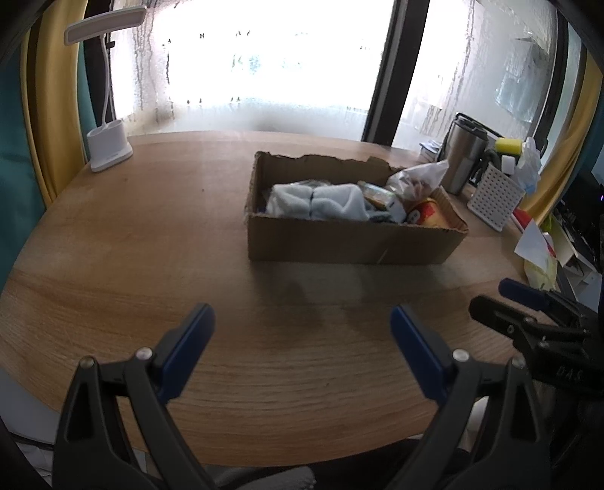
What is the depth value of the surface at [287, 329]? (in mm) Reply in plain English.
Approximately 197 millimetres.
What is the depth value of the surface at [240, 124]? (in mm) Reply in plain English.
Approximately 547 millimetres.
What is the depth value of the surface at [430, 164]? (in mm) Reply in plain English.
Approximately 242 millimetres.
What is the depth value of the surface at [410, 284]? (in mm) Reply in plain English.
Approximately 249 millimetres.
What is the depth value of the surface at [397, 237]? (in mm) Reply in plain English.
Approximately 219 millimetres.
